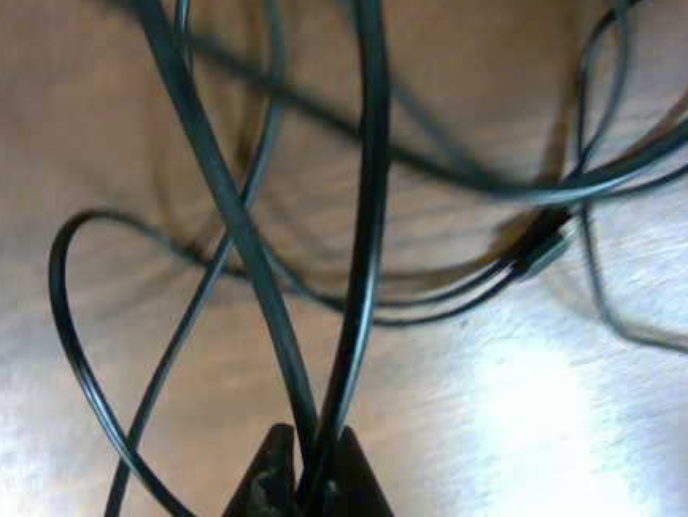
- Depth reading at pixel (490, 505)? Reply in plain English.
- From where the picture was taken, pixel (490, 505) is about 25 centimetres away.
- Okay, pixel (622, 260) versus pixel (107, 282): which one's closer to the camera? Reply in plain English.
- Between pixel (622, 260) and pixel (107, 282), the one that comes first in depth is pixel (107, 282).
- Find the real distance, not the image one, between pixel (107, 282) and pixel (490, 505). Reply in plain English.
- Measured point to point, pixel (107, 282) and pixel (490, 505) are 20 centimetres apart.
